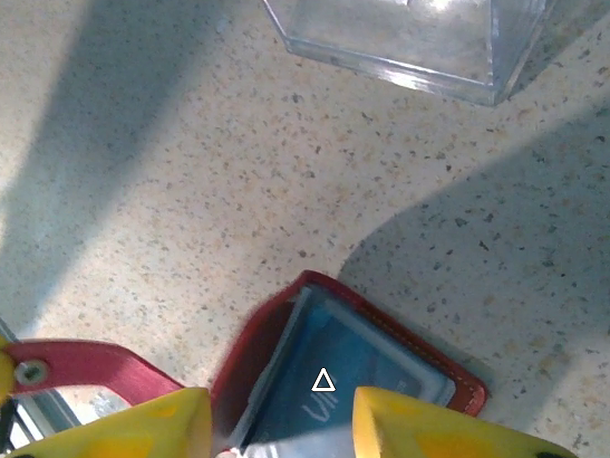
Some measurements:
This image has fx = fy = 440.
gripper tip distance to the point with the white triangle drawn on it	0.09 metres.
